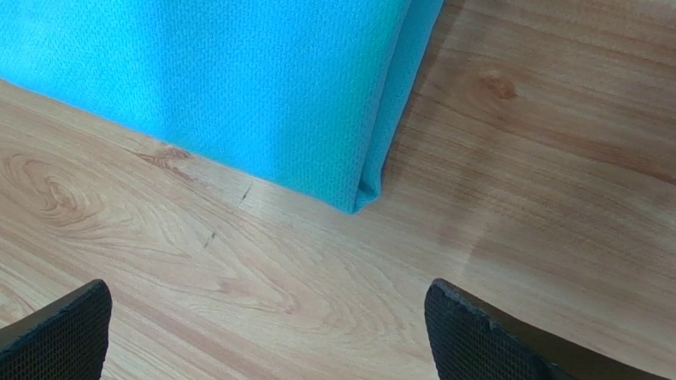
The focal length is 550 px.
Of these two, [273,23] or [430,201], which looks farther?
[430,201]

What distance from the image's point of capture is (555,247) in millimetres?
156

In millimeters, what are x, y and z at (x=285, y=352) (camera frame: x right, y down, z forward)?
(-20, 62, 207)

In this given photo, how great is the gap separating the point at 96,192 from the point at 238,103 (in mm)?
97

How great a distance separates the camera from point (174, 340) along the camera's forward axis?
0.750ft

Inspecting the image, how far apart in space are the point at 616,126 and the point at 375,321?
0.303 feet

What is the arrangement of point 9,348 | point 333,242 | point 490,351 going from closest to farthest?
point 9,348, point 490,351, point 333,242

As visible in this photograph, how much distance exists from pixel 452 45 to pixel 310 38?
3.7 centimetres

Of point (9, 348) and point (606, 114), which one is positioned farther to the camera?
point (606, 114)

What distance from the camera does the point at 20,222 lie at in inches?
9.38

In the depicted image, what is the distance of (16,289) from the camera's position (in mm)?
260

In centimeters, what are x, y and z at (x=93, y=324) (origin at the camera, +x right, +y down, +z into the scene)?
(-5.9, 3.3, 12.6)

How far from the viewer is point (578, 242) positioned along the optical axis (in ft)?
0.505

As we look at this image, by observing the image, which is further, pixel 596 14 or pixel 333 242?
pixel 333 242

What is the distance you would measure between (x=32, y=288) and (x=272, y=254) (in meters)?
0.144

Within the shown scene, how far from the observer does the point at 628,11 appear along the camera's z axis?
0.131 metres

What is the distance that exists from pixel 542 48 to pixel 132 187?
0.146 m

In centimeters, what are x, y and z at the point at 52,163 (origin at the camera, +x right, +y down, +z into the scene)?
(-11.8, -1.1, 21.6)

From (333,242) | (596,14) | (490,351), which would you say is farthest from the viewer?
(333,242)

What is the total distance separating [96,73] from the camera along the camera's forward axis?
16.1 cm

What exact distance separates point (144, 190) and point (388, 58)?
0.369 feet

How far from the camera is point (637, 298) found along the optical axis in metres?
0.154

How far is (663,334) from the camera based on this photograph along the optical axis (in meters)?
0.155
